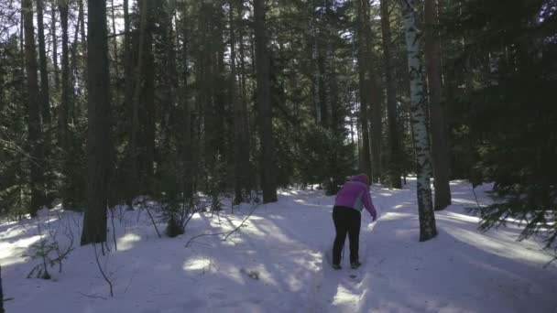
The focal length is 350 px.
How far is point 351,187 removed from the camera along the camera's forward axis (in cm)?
596

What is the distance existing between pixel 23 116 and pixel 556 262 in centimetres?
1592

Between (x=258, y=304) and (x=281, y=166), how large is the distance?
15.6 m

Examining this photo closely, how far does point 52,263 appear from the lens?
4.83 metres

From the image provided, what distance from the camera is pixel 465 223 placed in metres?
6.79

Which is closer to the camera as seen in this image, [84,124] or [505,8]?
[505,8]

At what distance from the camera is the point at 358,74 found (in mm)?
22719

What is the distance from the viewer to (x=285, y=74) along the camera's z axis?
1956cm

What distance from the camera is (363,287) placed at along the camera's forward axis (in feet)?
15.8

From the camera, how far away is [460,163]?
71.8ft

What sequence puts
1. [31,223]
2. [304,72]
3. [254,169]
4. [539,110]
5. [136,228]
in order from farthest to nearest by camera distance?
[304,72] → [254,169] → [31,223] → [136,228] → [539,110]

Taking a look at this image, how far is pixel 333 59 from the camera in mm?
24844

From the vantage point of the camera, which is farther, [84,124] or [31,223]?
[84,124]

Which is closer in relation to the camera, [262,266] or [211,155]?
[262,266]

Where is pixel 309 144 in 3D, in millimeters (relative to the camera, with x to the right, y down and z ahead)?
(1379, -556, 15828)

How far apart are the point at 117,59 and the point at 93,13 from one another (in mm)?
14061

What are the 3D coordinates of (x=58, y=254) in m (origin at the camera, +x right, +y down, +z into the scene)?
(-3.43, 1.53, 5.48)

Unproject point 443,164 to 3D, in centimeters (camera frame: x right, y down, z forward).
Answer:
(453, 21, 965)

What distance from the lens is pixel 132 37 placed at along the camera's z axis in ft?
40.0

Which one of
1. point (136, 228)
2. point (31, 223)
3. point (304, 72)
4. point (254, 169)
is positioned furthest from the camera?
point (304, 72)

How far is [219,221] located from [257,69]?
6.63m

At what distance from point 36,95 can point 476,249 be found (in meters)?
14.8

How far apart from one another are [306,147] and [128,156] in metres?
8.13
